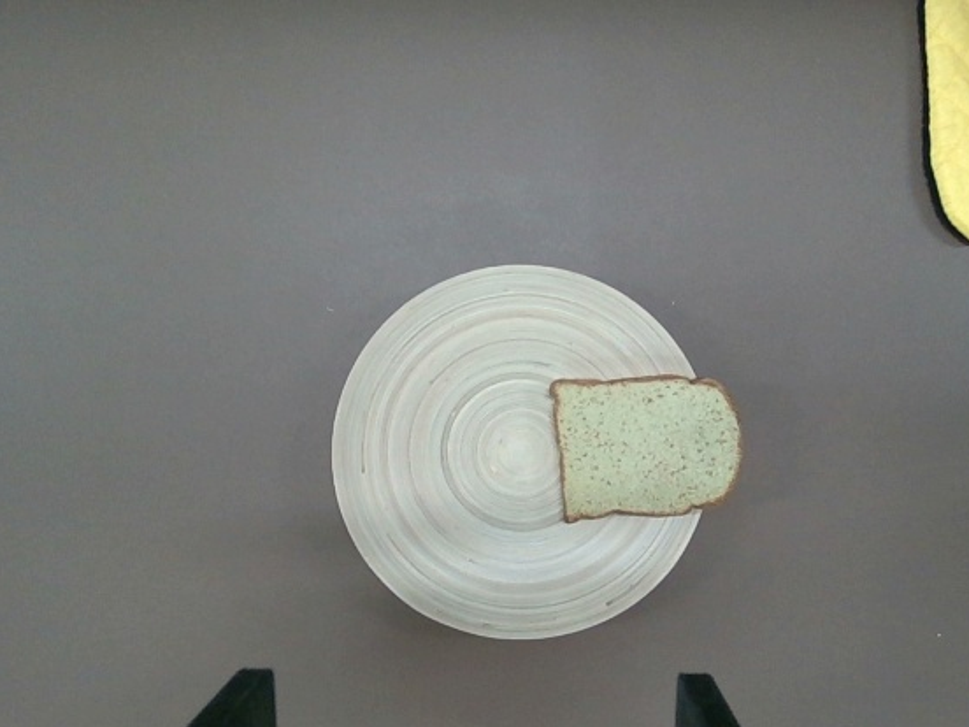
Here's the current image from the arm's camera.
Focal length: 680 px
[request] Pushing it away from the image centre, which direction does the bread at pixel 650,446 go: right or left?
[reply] right
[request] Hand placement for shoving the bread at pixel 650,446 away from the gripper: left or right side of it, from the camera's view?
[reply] left
